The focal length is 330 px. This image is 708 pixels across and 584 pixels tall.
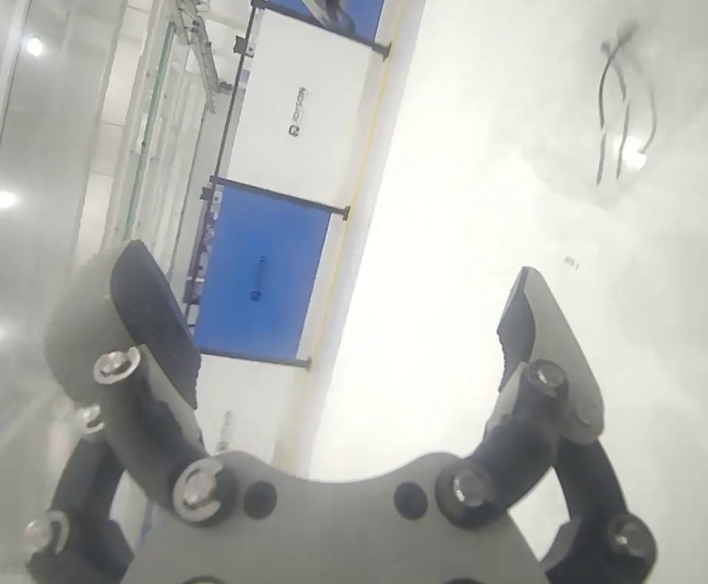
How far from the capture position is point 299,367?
312.4cm

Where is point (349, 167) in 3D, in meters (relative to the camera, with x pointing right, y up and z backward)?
(-0.040, 1.051, -2.665)

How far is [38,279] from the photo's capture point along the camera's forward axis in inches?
122.93

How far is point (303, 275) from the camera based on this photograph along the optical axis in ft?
9.280

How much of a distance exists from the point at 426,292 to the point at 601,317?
20.0 centimetres

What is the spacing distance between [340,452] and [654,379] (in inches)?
18.08

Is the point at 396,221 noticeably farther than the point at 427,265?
Yes

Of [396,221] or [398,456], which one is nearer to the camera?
[398,456]

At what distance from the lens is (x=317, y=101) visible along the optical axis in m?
2.452

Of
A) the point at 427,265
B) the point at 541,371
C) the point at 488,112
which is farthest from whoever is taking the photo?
the point at 427,265

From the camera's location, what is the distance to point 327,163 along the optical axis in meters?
2.611

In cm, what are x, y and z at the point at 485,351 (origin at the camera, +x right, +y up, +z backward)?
(10.7, -4.6, -28.9)

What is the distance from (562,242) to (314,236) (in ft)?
8.536

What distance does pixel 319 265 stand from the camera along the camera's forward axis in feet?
9.311

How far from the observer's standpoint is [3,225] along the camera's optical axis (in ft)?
8.798

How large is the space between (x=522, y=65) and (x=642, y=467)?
318mm

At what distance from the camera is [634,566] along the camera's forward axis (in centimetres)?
7.5

